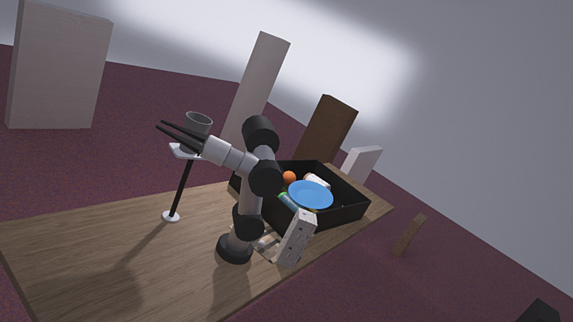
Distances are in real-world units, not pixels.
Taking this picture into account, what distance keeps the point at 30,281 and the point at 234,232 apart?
520 millimetres

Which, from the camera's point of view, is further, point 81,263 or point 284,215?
point 284,215

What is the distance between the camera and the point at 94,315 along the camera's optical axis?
2.501 feet

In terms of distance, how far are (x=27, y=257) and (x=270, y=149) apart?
64.5 cm

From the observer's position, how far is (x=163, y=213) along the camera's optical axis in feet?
3.795

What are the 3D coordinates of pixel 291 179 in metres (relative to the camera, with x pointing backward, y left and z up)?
(-1.640, -0.026, -0.091)

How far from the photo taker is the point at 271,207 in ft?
4.465

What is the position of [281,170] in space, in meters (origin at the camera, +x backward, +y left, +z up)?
(-1.573, 0.022, -0.043)

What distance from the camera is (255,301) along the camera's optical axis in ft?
7.207

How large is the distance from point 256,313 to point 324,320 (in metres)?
0.502

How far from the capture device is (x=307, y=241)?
1.143 meters

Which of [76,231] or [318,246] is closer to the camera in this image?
[76,231]

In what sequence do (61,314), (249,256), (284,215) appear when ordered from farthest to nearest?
(284,215) > (249,256) > (61,314)

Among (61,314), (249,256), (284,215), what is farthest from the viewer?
(284,215)

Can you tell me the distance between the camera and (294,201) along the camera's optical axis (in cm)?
146.8

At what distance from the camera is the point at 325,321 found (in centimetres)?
230.6

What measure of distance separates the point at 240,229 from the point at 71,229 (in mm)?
466

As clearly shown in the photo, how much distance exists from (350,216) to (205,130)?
916 mm

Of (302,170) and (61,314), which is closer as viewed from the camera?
(61,314)

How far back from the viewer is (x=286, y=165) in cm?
175.9

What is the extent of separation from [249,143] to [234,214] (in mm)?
284

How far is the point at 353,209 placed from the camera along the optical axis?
5.323 feet

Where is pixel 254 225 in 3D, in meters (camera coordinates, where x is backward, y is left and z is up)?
(-1.046, 0.099, -0.199)
